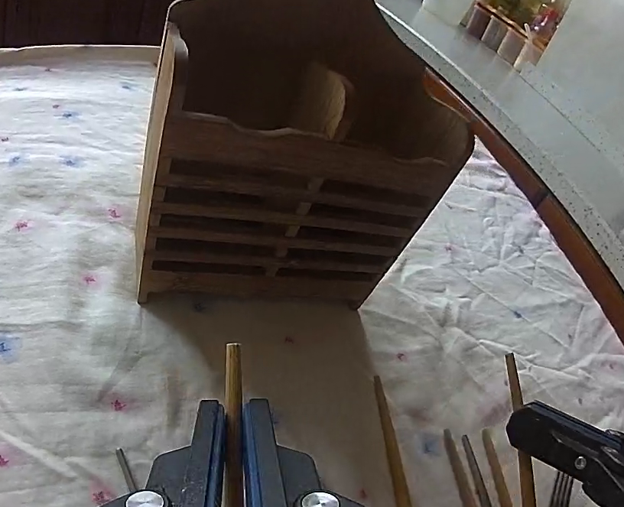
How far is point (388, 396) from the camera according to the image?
0.264 meters

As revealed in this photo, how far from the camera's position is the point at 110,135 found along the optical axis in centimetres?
32.8

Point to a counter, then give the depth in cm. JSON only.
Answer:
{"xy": [518, 98], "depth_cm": 72.7}

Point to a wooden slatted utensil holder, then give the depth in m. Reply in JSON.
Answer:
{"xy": [290, 204], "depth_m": 0.219}

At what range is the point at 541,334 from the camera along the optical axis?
37.1 cm

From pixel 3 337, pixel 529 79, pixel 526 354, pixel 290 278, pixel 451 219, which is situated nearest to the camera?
pixel 3 337

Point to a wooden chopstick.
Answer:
[233,373]

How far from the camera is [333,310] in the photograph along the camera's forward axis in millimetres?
292

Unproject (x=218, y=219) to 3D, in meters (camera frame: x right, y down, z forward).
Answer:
(-0.043, -0.016, 0.214)

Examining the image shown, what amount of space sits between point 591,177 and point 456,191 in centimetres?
29.6

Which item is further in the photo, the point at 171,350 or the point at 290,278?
the point at 290,278

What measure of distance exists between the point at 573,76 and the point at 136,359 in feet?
3.129

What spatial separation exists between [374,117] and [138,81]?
253 millimetres

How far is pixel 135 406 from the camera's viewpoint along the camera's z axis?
199 millimetres

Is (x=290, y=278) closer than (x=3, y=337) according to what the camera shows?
No

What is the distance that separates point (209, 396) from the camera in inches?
8.62

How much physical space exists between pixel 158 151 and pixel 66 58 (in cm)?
29.6

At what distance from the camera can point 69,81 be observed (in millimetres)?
362

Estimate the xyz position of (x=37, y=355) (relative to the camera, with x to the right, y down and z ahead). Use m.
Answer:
(-0.130, 0.047, 0.193)

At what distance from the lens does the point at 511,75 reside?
86.0 centimetres
